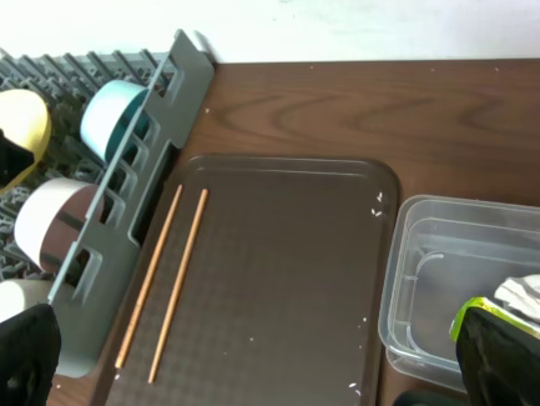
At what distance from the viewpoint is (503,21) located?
460mm

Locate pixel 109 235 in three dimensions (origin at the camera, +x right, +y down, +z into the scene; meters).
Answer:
(-0.192, 0.039, 0.475)

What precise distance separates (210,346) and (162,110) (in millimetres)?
307

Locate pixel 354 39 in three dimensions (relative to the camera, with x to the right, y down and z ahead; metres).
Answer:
(0.112, -0.217, 0.535)

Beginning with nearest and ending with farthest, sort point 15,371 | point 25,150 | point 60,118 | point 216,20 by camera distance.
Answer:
point 15,371
point 25,150
point 216,20
point 60,118

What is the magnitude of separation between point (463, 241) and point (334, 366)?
0.582 ft

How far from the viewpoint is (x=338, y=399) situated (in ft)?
1.270

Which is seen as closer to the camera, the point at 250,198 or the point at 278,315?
the point at 278,315

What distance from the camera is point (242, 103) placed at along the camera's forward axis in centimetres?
59.3

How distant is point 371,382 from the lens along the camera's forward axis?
385 millimetres

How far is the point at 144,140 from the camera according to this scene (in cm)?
51.5

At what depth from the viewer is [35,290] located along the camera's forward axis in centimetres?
43.6

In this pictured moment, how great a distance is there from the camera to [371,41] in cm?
53.3

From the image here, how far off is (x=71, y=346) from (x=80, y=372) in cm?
4.8

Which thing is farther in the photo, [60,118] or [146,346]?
[60,118]

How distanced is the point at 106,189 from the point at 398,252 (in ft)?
1.069

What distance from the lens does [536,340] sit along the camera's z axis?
0.263 ft

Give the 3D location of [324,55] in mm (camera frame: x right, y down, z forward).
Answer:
(77, -210, 575)

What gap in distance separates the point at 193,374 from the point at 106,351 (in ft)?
0.387

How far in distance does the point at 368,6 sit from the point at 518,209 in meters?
0.293

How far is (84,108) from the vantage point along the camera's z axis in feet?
2.191

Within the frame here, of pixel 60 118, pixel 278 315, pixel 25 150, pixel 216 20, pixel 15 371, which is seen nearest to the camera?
pixel 15 371

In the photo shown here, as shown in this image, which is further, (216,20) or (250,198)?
(216,20)
